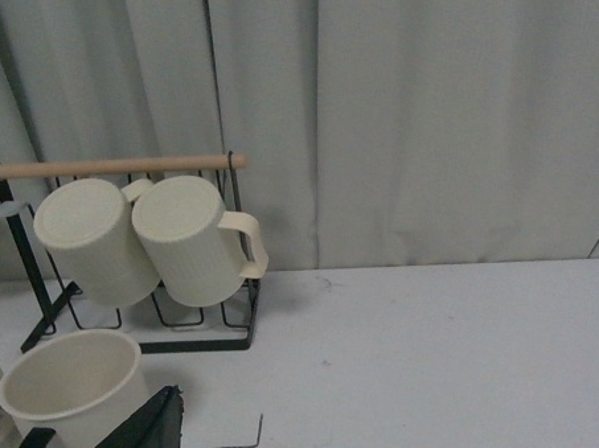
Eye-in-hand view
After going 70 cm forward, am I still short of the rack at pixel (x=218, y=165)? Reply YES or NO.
NO
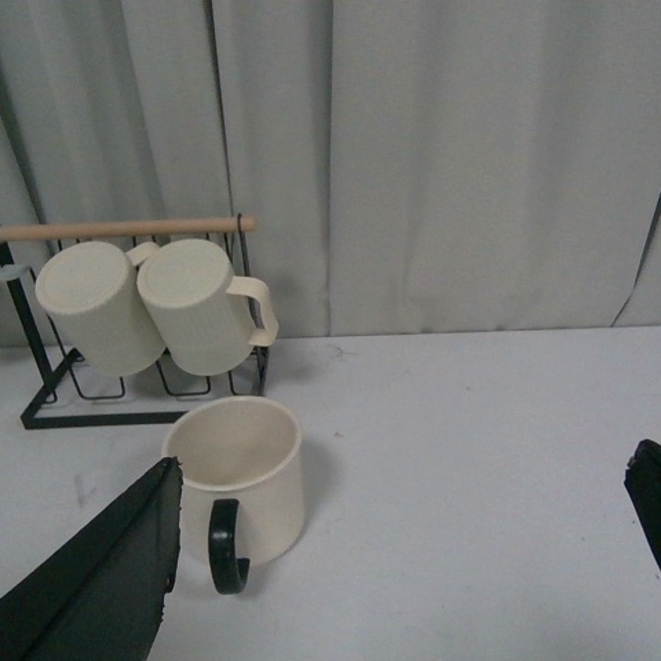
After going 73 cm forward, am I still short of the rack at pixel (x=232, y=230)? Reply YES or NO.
NO
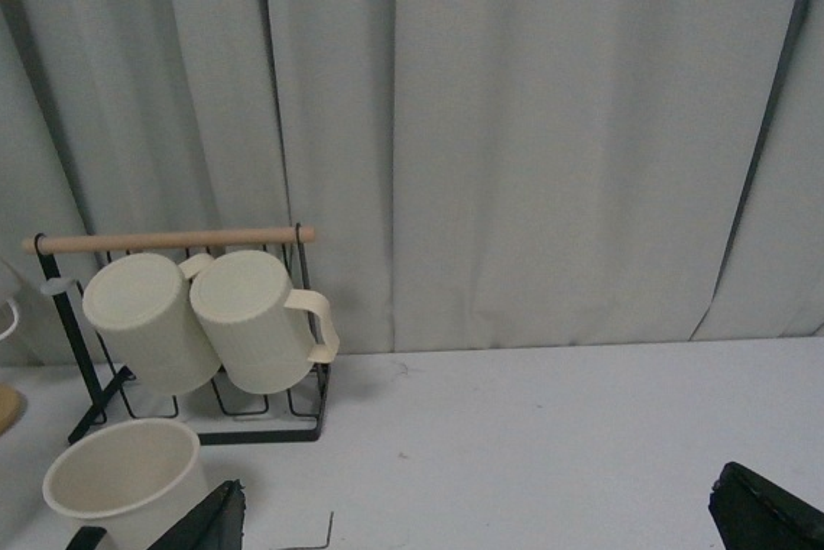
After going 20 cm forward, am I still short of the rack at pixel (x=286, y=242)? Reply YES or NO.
YES
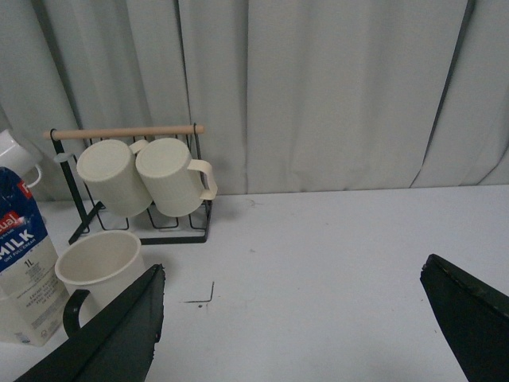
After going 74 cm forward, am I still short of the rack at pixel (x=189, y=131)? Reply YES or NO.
NO
